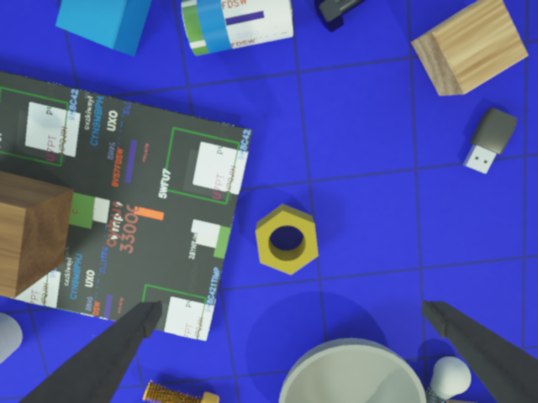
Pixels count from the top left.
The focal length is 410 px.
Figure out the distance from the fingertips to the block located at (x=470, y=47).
14.0 cm

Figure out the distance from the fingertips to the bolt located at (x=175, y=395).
14.4 cm

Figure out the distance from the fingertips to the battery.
13.1 cm

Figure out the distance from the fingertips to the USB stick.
14.6 cm

